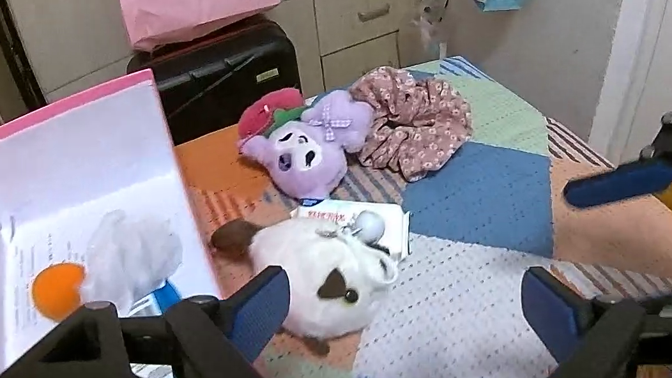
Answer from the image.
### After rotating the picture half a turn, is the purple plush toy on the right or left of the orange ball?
Left.

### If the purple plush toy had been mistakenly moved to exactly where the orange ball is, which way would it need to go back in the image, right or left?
Right.

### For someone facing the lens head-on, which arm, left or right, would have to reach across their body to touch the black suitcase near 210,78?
Left.

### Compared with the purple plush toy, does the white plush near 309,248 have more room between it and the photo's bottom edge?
No.

